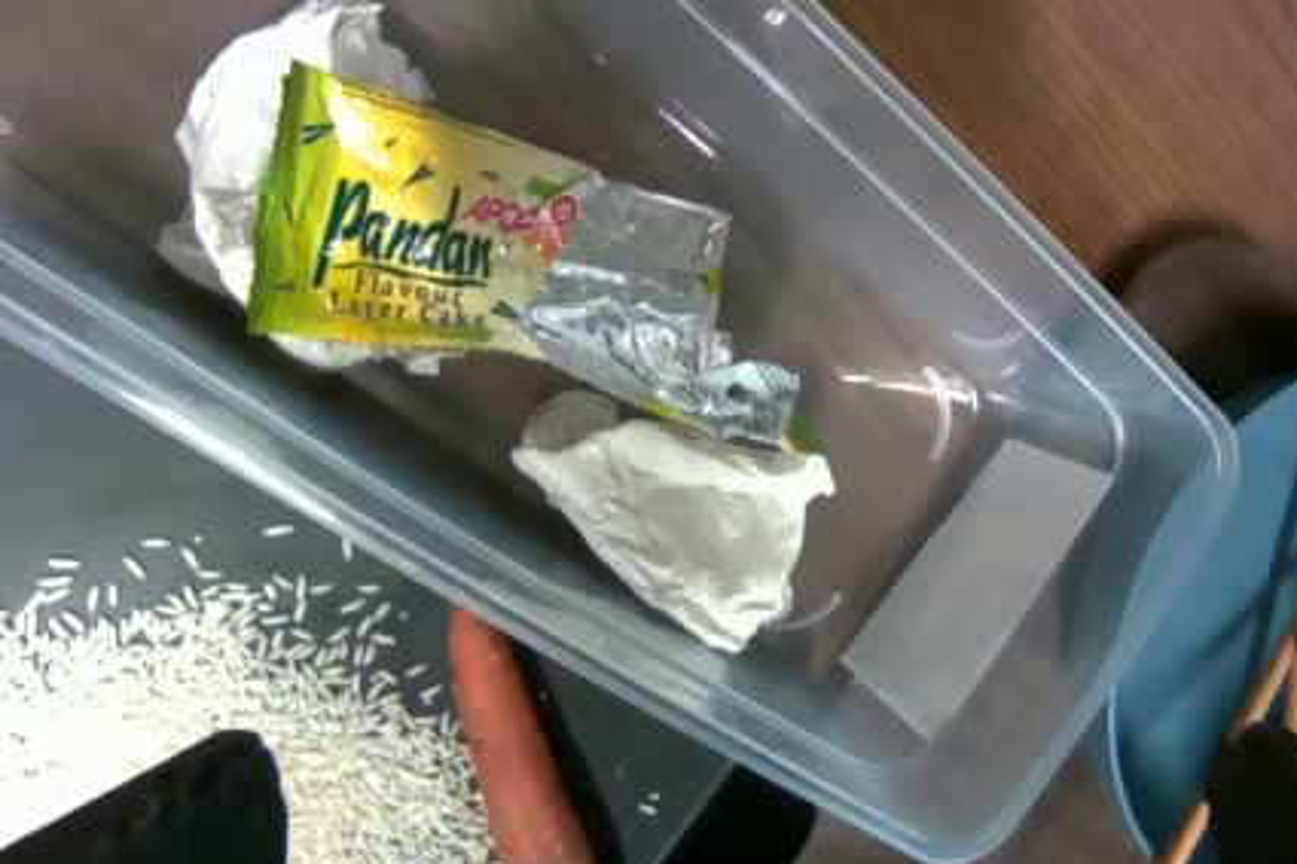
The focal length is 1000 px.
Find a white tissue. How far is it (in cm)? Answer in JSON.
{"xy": [682, 502], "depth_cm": 26.2}
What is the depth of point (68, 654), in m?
0.250
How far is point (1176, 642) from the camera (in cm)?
37.8
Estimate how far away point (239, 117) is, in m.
0.218
